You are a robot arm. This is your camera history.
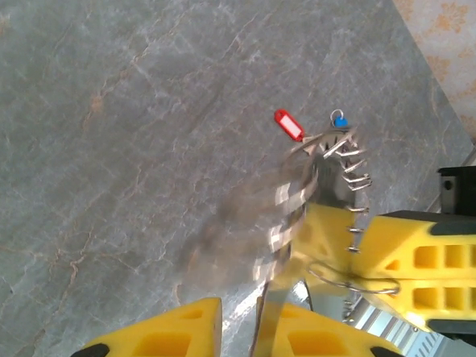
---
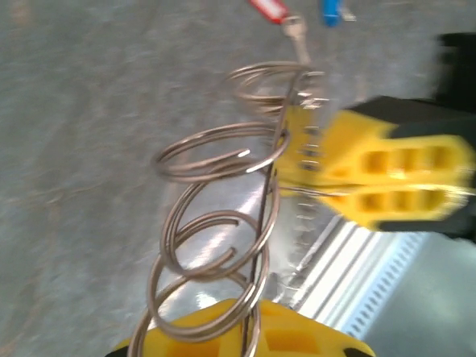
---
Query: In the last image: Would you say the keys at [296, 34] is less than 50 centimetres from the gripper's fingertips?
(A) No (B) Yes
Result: B
